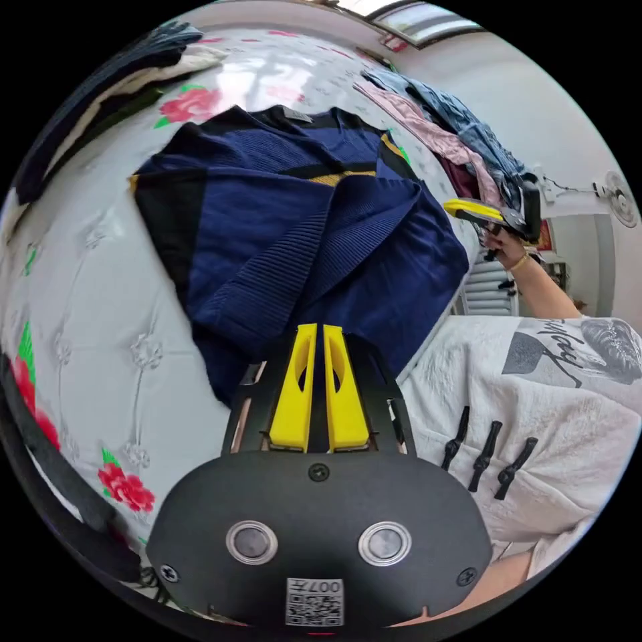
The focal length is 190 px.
Give an estimate of the distance between the point at <263, 227> and the point at <404, 233>. [centimeters]
Answer:
25.4 cm
What's the difference between how far the point at <404, 233> is and how far the point at <205, 428> is from the camera, in centimeters?
Answer:
14.2 cm
The point at <186, 388> and the point at <263, 227>: which one is nearer to the camera?
Answer:
the point at <186, 388>
Would you say the point at <435, 392> sits under 60 cm away from the camera?
Answer:
yep
Camera-to-point at <172, 219> range, in centimeters?
Answer:
13.9 cm
I'd like the distance from the camera to the point at <227, 388>. [centimeters]
Answer:
17.3 cm
Based on this photo, what's the distance between the point at <186, 388> and the point at <205, 428>, in centimeters?
Answer:
4.8 cm
